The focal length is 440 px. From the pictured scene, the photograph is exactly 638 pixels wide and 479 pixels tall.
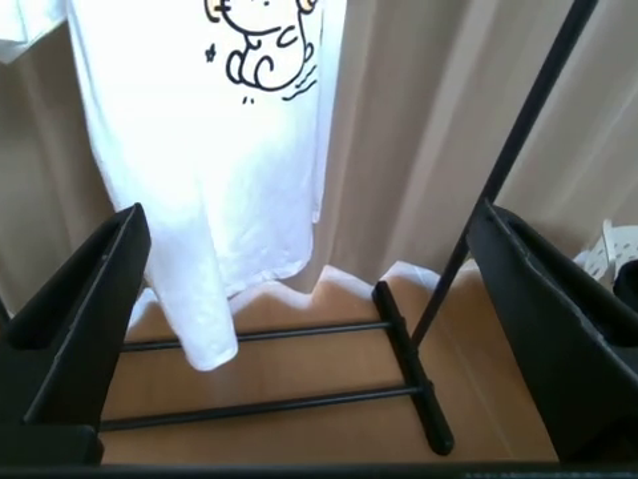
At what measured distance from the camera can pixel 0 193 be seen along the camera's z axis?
0.68 meters

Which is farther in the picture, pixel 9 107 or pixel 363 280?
pixel 363 280

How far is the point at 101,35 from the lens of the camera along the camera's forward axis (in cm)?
24.5

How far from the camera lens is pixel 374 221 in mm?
977

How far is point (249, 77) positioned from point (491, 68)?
0.54 metres

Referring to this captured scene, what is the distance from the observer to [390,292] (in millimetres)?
1085

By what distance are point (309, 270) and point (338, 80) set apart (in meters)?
0.42

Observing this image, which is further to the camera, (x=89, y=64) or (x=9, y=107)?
(x=9, y=107)

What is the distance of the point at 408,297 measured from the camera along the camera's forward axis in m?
1.11

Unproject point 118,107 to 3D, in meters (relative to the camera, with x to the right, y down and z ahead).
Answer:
(-0.133, -0.088, 0.278)

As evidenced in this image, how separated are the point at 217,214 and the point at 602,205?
100.4 cm

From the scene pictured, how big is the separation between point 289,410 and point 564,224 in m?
0.81

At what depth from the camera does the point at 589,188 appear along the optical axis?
1040 mm

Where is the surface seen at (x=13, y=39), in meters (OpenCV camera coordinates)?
(-0.158, -0.104, 0.211)

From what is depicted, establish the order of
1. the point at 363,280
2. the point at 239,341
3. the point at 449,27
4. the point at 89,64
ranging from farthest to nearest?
the point at 363,280 > the point at 239,341 > the point at 449,27 > the point at 89,64

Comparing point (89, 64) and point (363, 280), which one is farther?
point (363, 280)

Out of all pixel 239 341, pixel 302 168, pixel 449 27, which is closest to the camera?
pixel 302 168

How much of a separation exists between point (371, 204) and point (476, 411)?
475 mm

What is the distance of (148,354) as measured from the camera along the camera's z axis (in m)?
0.89

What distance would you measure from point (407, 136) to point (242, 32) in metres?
0.47

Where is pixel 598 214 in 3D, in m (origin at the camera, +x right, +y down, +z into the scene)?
(0.691, -0.061, 1.149)

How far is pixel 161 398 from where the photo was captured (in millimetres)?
828

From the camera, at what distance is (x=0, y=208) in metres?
0.70
